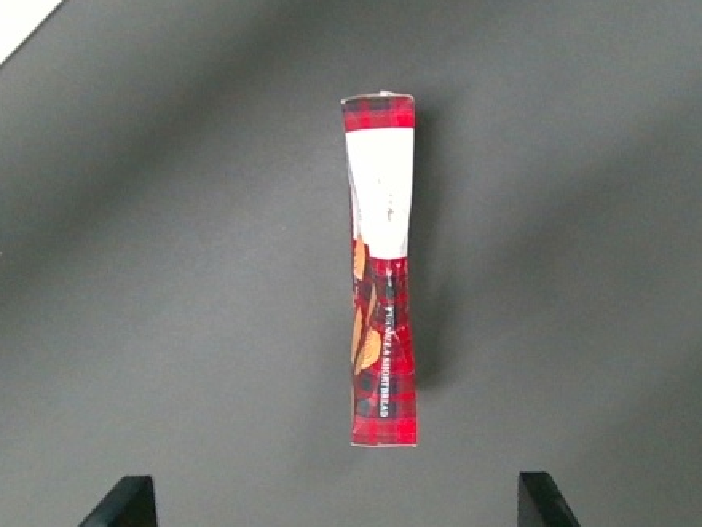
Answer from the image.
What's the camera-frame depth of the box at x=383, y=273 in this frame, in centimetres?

Approx. 35.6 centimetres

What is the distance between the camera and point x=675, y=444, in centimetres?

Approx. 46.8 centimetres

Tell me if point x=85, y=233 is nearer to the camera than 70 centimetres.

Yes

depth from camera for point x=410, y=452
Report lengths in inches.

Approx. 19.1 inches

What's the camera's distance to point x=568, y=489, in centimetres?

Approx. 48.0 centimetres

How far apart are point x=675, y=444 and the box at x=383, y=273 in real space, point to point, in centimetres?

Approx. 29.4 centimetres

